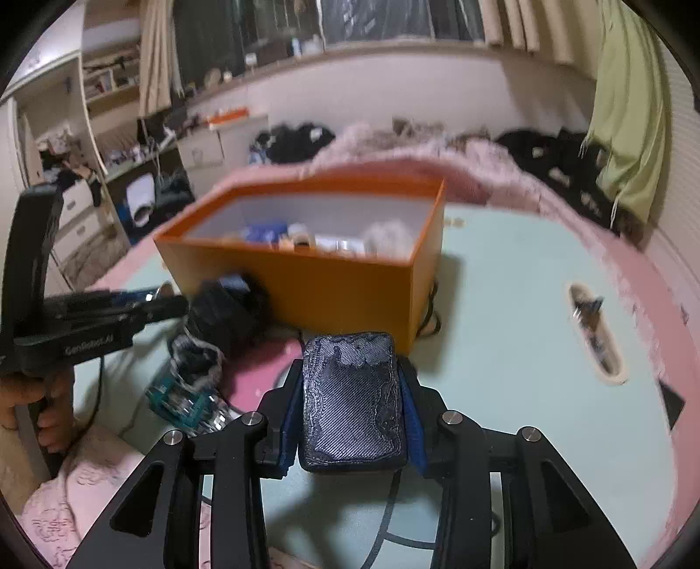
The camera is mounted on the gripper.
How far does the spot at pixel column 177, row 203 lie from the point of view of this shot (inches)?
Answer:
Estimated at 56.2 in.
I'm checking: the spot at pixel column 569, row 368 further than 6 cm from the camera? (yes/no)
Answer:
yes
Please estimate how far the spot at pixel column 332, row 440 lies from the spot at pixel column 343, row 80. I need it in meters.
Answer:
Somewhere around 1.428 m.
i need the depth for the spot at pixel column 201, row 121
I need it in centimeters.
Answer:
About 138.4 cm.
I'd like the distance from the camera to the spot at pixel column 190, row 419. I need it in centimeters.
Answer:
The depth is 12.9 cm.
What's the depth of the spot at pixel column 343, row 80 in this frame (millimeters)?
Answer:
The camera is 996 mm from the spot at pixel column 343, row 80.
